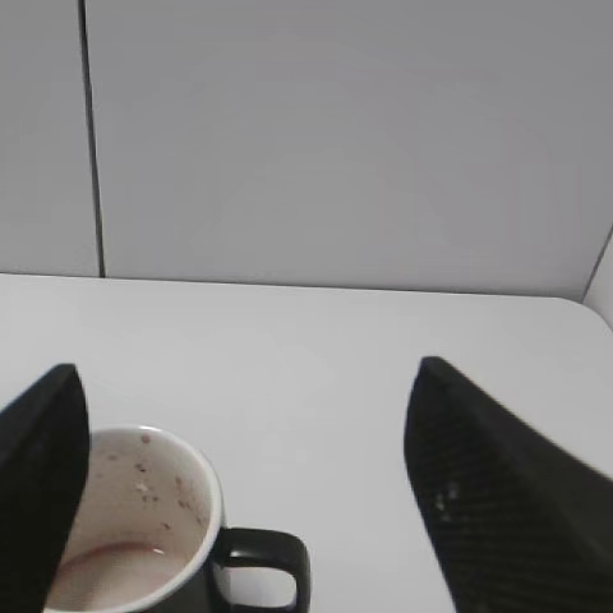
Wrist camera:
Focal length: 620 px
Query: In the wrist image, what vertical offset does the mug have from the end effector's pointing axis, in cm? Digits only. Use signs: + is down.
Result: 15.4
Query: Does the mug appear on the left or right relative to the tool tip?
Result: left
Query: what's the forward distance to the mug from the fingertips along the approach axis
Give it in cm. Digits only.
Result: 11.1
